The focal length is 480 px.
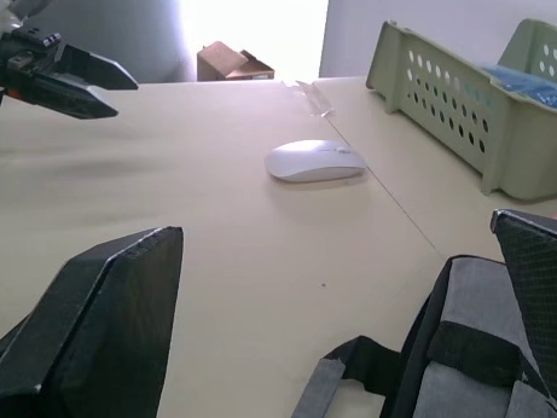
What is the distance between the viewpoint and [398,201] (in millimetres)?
464

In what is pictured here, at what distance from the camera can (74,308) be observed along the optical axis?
64mm

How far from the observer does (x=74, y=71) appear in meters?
0.45

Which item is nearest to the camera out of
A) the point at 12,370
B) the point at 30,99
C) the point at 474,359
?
the point at 12,370

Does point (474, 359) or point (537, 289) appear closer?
point (537, 289)

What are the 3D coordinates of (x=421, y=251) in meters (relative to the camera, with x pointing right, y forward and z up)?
(0.123, 0.405, -0.037)

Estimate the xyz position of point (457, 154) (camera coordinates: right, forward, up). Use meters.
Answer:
(0.210, 0.548, 0.065)

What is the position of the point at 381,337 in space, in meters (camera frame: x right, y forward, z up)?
(0.069, 0.320, -0.087)

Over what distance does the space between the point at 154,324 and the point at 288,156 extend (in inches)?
16.12

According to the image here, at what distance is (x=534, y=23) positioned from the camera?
0.63m

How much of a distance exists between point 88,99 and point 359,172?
272 mm

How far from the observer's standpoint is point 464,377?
0.26 m

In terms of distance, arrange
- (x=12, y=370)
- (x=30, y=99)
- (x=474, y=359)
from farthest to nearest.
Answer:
1. (x=30, y=99)
2. (x=474, y=359)
3. (x=12, y=370)

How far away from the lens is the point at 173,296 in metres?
0.10

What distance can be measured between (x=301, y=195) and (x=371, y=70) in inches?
11.12

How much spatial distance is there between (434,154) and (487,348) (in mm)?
316

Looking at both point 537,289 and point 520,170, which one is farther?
point 520,170

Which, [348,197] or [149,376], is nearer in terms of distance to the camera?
[149,376]

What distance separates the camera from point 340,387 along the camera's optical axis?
28.1 cm

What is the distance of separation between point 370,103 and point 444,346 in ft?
1.43

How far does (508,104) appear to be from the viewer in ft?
1.39

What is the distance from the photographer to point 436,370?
265 mm

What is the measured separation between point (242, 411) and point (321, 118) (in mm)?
409
